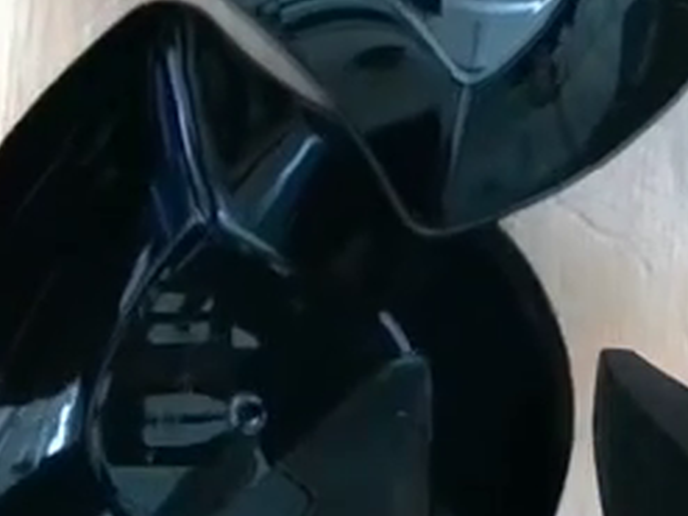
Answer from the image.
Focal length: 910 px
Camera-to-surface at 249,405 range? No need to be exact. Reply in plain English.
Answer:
Looks like 13 centimetres.
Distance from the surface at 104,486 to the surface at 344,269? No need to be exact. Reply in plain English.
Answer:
Just about 5 centimetres.
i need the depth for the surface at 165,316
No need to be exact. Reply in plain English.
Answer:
Its depth is about 13 centimetres.
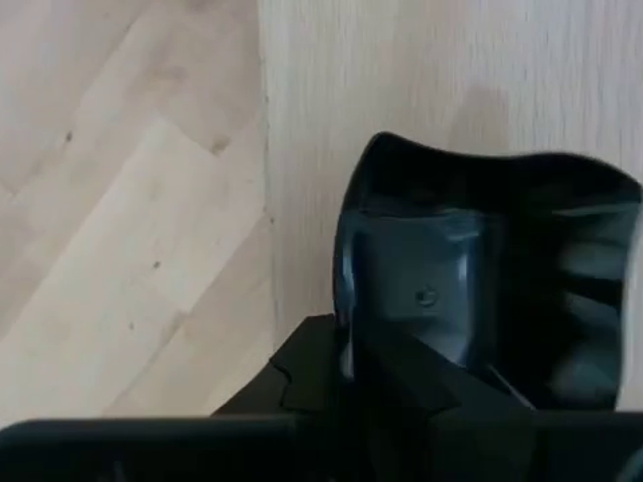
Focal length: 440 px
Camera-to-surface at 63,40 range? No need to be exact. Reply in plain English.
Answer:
Looks like 28 centimetres.
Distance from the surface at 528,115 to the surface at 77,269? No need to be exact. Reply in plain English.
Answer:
Just about 29 centimetres.
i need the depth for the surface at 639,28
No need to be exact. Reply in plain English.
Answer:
Its depth is about 16 centimetres.
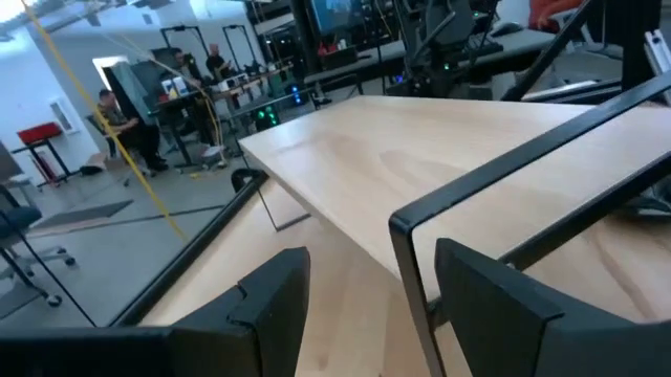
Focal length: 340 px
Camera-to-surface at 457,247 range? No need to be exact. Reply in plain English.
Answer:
Looks like 10 centimetres.
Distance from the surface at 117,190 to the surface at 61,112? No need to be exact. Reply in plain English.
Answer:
Just about 118 centimetres.
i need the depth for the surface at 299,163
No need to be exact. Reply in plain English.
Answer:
Its depth is about 31 centimetres.
